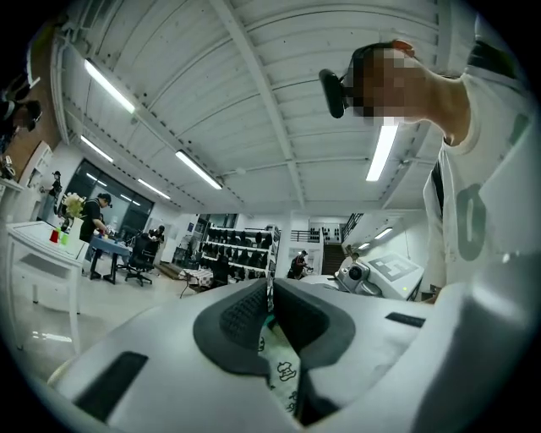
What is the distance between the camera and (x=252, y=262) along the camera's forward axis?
2820mm

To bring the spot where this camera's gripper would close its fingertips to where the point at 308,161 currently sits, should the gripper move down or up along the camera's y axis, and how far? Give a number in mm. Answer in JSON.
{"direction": "up", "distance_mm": 1075}

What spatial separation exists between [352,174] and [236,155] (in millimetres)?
2351

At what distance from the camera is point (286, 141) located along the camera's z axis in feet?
5.587

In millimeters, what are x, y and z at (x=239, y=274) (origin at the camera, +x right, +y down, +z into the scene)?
(-684, 1322, 2744)

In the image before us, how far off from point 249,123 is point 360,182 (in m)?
2.471

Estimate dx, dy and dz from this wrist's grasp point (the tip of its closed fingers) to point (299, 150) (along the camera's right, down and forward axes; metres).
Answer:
(0.509, -1.188, 1.917)

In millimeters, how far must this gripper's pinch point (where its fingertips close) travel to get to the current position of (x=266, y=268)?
2765

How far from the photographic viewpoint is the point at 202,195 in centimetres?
424.1

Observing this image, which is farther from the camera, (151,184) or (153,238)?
(151,184)

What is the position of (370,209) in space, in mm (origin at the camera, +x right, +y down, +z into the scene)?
(2729, -203, 2929)

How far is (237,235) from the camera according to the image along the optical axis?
3240 mm

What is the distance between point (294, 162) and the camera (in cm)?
208.9

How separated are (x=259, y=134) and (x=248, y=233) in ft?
7.230

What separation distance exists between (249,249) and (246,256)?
205 millimetres

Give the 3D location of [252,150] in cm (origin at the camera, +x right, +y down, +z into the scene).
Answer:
(-31.6, -121.3, 218.8)

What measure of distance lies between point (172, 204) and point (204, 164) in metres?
3.597

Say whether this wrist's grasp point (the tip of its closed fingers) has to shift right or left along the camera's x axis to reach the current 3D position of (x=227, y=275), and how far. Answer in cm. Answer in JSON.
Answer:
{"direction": "left", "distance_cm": 96.7}

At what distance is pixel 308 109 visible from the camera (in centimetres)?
134.2

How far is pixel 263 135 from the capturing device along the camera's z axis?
1.856 metres

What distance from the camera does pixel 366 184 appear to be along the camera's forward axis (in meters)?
2.405

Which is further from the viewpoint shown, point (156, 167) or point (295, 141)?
point (156, 167)

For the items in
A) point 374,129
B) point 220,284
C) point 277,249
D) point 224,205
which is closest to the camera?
point 374,129

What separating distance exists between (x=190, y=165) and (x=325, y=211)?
11.038ft

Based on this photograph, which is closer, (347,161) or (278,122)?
(278,122)

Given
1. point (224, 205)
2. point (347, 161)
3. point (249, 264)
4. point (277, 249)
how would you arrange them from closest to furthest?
point (347, 161)
point (249, 264)
point (277, 249)
point (224, 205)

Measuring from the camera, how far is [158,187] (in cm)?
386.1
